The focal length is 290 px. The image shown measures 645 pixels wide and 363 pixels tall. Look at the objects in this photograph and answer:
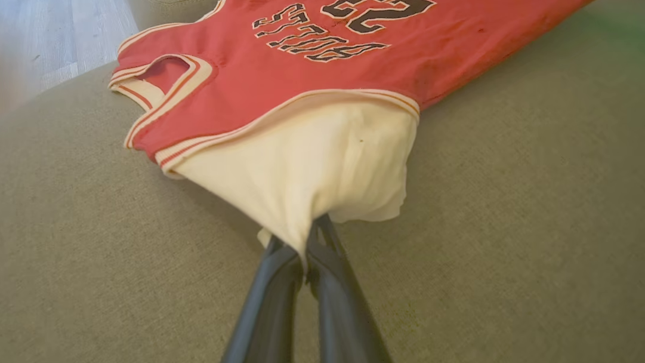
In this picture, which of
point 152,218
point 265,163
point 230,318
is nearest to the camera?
point 265,163

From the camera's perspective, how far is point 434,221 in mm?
185

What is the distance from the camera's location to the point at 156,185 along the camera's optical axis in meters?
0.202

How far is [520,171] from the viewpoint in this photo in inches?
7.94

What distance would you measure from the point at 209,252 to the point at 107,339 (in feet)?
0.238

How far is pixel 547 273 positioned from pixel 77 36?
1502mm

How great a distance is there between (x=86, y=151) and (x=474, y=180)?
0.977ft

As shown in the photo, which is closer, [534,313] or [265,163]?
[265,163]

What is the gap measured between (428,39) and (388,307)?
0.208 m

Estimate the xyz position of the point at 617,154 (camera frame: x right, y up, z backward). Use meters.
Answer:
(0.209, 0.019, -0.211)

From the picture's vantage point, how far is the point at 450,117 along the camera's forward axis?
0.732ft

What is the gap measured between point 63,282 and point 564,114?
0.370 m

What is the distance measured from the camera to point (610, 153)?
21.1cm

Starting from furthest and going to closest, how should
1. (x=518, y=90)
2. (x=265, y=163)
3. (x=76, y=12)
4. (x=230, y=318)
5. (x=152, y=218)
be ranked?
(x=76, y=12)
(x=518, y=90)
(x=152, y=218)
(x=230, y=318)
(x=265, y=163)

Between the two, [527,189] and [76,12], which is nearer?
[527,189]

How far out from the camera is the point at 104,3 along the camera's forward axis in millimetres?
1166

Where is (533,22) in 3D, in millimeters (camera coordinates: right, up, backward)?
(174, 130, -244)

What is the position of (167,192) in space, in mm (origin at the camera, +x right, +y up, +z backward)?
(-109, -8, -199)

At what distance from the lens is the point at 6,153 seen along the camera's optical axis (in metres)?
0.240

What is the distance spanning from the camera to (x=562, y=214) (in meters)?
0.190

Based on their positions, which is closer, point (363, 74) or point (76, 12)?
point (363, 74)

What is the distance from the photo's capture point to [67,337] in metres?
0.154

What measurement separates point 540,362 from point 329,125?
16.6cm
